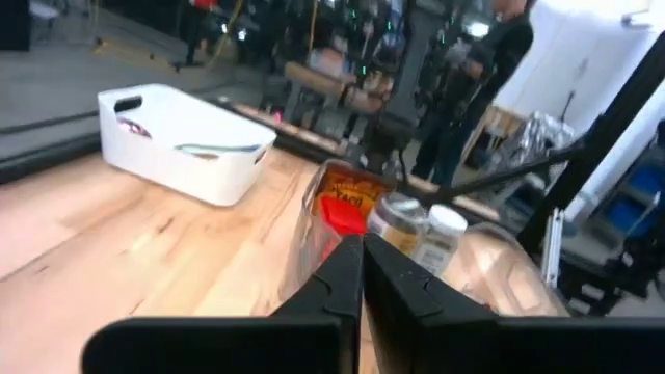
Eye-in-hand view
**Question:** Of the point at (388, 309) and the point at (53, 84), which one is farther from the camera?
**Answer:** point at (53, 84)

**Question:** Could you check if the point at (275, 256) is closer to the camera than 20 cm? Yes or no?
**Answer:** No.

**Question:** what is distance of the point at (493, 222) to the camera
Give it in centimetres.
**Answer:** 72.9

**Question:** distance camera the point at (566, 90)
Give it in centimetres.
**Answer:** 401.9

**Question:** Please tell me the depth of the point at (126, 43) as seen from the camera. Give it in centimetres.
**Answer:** 428.9

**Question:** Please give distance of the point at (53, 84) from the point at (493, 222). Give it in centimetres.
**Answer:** 322.9

